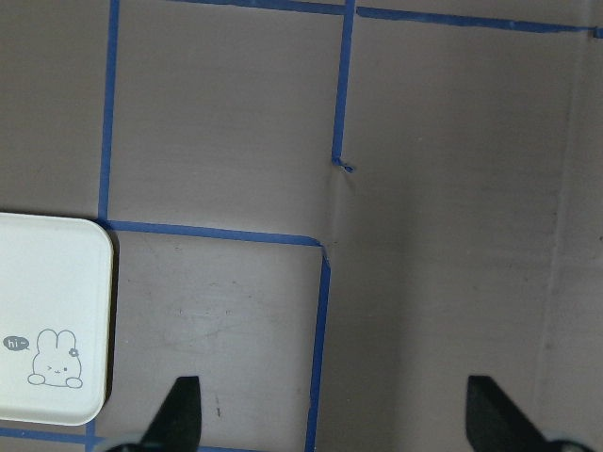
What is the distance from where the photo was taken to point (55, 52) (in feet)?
1.487

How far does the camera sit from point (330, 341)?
0.472 meters

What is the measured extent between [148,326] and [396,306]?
268mm

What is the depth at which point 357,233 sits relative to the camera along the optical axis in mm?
464

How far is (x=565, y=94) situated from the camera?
45.4 centimetres

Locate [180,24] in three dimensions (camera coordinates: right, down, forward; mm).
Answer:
(-127, -210, 451)

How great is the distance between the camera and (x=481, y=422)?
135 millimetres

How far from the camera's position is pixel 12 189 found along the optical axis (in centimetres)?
46.4

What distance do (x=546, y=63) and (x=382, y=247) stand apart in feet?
0.838

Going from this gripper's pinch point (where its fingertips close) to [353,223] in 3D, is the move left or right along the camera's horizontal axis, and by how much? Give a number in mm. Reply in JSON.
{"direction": "right", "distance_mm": 41}

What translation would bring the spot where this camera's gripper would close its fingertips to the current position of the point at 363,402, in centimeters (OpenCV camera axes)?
(5.2, 13.3, 31.6)

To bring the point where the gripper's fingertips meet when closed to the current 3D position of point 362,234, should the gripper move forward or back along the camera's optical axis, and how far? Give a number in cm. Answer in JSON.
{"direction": "forward", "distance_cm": 30.4}

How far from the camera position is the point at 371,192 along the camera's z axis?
46.1 centimetres

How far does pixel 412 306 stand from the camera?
1.539ft

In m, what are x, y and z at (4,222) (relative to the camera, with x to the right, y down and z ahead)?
(-0.319, -0.006, 0.464)

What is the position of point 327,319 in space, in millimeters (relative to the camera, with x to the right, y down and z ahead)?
(25, 99, 471)

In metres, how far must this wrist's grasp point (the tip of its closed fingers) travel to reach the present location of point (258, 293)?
0.315

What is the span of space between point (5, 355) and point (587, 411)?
64.0 cm

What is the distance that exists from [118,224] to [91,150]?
8.3 cm

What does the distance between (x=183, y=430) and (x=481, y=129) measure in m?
0.429

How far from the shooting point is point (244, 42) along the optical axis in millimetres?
451

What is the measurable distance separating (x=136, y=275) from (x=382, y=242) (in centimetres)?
26.7
